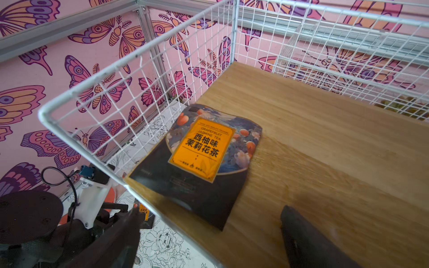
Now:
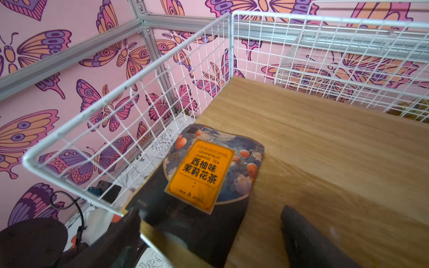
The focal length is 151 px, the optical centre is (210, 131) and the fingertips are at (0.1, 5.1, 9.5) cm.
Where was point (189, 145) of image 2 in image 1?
[191, 122]
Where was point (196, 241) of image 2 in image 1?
[199, 205]
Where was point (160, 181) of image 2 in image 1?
[163, 153]
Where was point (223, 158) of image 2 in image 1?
[224, 135]
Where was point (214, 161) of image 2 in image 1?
[216, 137]
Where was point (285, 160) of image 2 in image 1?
[280, 141]
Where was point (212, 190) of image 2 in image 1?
[214, 162]
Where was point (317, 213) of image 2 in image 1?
[307, 186]
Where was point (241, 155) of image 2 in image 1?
[241, 133]
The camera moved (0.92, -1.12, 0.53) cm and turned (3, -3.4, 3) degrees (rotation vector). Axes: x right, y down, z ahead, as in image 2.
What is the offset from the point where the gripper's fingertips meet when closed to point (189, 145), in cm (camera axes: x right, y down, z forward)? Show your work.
In image 1: (191, 122)
Lens distortion: small, but non-square pixels can throw off triangulation
Depth by eye ≈ 13.2 cm
Right of the camera = (x − centre x) × depth ÷ focal length = (189 − 210) × 13.2 ÷ 151 = -1.8 cm
Down from the camera = (y − centre y) × depth ÷ focal length = (145 − 131) × 13.2 ÷ 151 = 1.2 cm
Offset = (right, down, depth) − fingertips = (-1.8, 1.2, 13.2) − (0.1, 5.1, 9.5) = (-1.9, -3.9, 3.7) cm
Between the fingers? no
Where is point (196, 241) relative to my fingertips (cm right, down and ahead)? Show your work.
In image 1: (199, 205)
Lens distortion: small
With the camera's turn undone = (199, 205) rotated by (-3, 3.4, -3) degrees = (212, 215)
Shift in y = 215 − 241 = -26 px
Pixels from centre = 215 − 131 = 84 px
Depth = (focal length × move down − pixels from centre × move ahead) ÷ shift = (151 × (-1.12) − 84 × 0.53) ÷ (-26) = (-169.12 − 44.52) ÷ (-26) = -213.64 ÷ (-26) = 8.2 cm
Right of the camera ≈ -0.8 cm
Down from the camera ≈ 5.6 cm
Offset = (right, down, depth) − fingertips = (-0.8, 5.6, 8.2) − (0.1, 5.1, 9.5) = (-0.9, 0.5, -1.3) cm
Between the fingers? yes
